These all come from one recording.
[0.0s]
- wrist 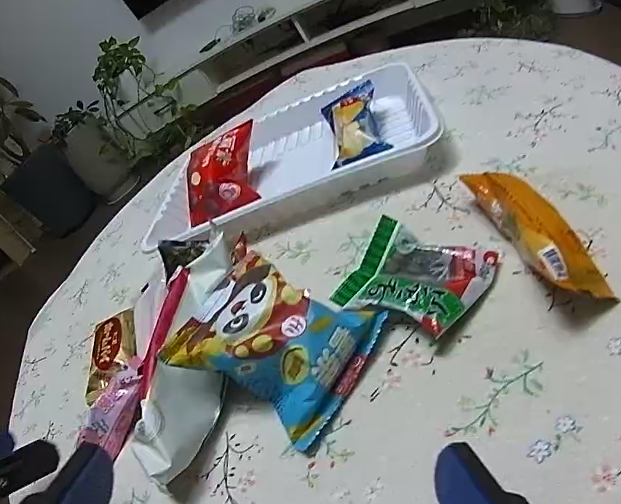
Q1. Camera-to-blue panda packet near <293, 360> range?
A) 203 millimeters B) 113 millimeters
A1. A

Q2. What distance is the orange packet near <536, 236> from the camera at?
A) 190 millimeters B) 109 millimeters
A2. A

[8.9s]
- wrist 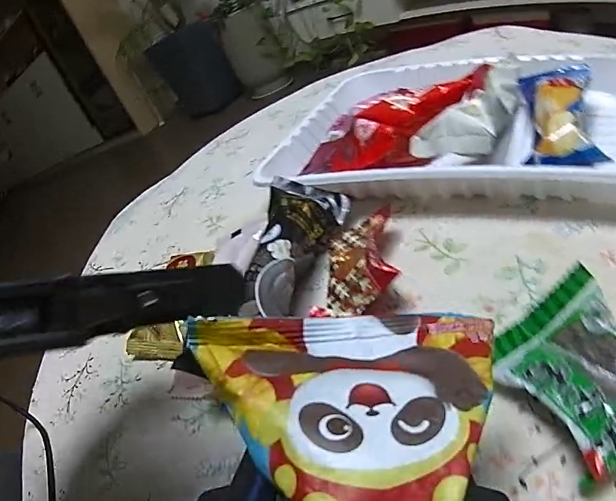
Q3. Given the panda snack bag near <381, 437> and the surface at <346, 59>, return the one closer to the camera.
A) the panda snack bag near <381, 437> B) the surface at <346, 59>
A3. A

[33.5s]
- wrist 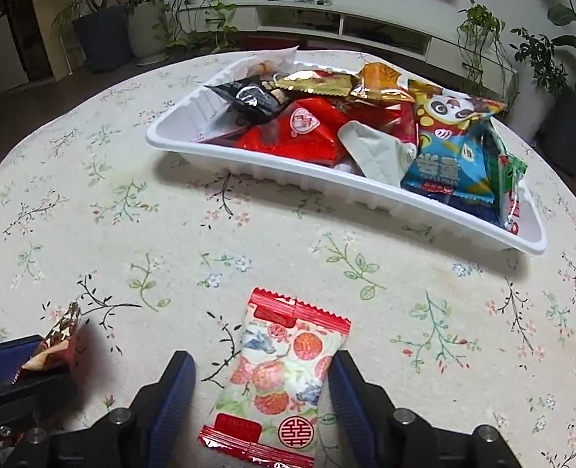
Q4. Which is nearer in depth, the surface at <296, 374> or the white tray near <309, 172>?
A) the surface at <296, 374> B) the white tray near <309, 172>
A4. A

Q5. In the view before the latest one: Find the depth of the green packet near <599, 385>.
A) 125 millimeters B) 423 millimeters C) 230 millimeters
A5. A

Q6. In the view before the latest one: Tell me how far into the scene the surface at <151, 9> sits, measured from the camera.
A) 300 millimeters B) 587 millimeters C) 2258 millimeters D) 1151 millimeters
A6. C

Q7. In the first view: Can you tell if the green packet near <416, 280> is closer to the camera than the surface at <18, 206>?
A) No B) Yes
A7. B

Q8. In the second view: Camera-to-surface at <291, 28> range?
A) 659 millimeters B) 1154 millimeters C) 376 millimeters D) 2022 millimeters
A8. D

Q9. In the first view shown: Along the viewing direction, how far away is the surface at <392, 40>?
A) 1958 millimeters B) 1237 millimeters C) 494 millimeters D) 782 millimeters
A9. A

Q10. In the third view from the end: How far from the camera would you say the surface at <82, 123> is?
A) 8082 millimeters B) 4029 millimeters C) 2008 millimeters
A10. C

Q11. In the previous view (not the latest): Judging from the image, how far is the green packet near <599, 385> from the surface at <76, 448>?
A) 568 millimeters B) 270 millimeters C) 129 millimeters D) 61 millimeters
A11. B

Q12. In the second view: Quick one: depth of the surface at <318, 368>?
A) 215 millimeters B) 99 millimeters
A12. B

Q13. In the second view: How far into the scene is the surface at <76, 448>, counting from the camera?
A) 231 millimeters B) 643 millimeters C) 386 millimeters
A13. A

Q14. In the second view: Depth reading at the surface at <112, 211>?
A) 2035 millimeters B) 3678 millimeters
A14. A

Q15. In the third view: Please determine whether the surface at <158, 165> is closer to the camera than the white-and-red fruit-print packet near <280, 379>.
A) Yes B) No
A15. B

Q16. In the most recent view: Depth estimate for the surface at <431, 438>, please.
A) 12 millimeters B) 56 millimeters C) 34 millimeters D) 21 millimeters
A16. B

